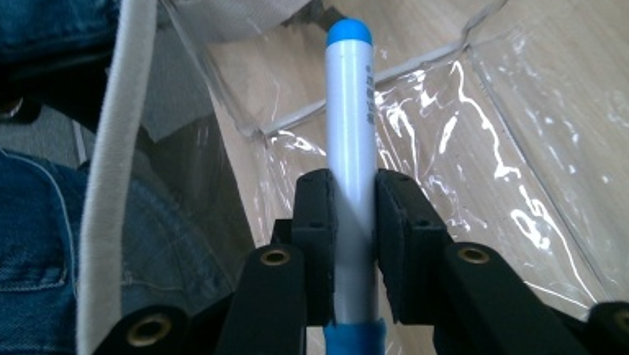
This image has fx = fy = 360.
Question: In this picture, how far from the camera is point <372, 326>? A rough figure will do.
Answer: 100 mm

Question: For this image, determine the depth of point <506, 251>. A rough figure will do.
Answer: 263 mm

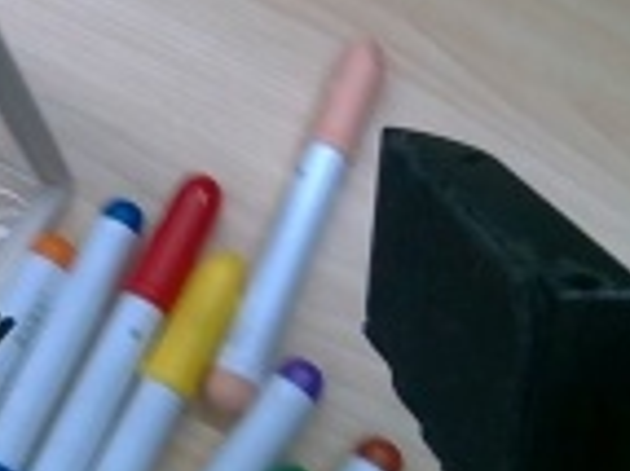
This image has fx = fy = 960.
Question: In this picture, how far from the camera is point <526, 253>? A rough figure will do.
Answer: 82 mm

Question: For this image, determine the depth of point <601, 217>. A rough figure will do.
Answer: 343 mm

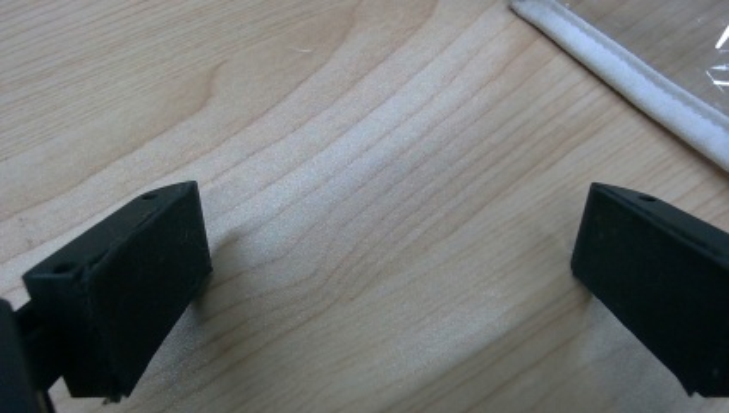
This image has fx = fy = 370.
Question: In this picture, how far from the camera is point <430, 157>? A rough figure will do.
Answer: 107 mm

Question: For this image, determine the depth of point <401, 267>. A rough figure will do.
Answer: 95 mm

